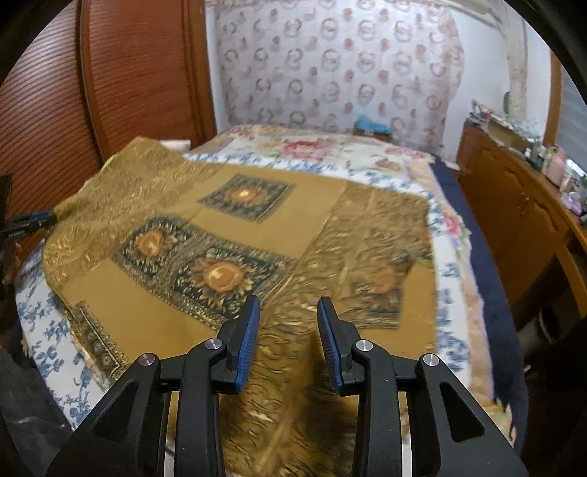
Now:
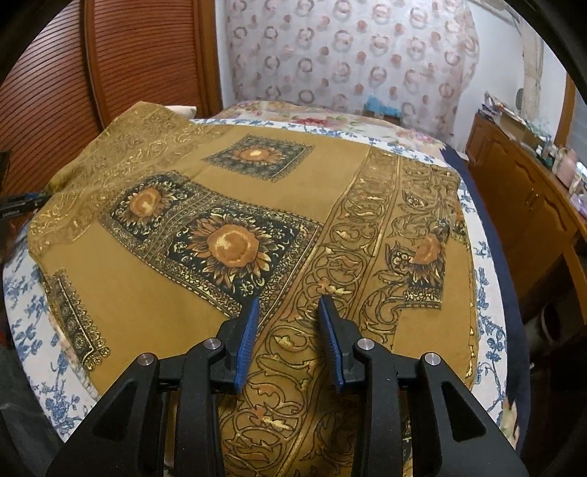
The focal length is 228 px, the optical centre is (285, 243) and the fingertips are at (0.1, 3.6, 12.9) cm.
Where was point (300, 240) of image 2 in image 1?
[279, 273]
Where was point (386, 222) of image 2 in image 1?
[351, 256]
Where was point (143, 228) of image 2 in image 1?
[151, 266]
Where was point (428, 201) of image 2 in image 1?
[393, 233]
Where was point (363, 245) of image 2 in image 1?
[331, 274]
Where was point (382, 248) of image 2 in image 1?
[347, 279]
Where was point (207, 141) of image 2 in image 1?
[201, 180]
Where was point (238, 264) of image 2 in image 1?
[227, 289]
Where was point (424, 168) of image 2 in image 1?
[396, 198]
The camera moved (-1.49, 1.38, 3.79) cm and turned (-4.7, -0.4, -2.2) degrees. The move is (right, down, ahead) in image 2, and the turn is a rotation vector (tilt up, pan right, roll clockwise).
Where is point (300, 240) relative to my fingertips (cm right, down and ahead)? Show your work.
Match in image 1: (279, 273)
Lens distortion: small
Without the rotation = (279, 273) rotated by (4.7, 0.4, 2.2) degrees = (280, 254)
Disparity in x = 280 − 300 = -20 px
Pixels from centre = 280 − 285 = -5 px
Depth = (focal length × move right − pixels from centre × move ahead) / disparity = (228 × (-1.49) − (-5) × 3.79) / (-20) = (-339.72 − (-18.95)) / (-20) = -320.77 / (-20) = 16.0 cm
Right of the camera = (x − centre x) × depth / focal length = (300 − 285) × 16.0 / 228 = 1.1 cm
Down from the camera = (y − centre y) × depth / focal length = (240 − 243) × 16.0 / 228 = -0.2 cm
From the fingertips = (right, down, depth) − fingertips = (1.1, -0.2, 16.0) − (0.1, 3.6, 12.9) = (1.0, -3.8, 3.1) cm
Is that point where the fingertips would close? no
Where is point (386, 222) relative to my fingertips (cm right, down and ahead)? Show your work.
Match in image 1: (351, 256)
Lens distortion: too large to triangulate
Depth by eye ≈ 15.3 cm
Right of the camera ≈ 7.3 cm
Down from the camera ≈ -1.5 cm
From the fingertips = (right, down, depth) − fingertips = (7.3, -1.5, 15.3) − (0.1, 3.6, 12.9) = (7.2, -5.1, 2.4) cm
Is that point where the fingertips would close? no
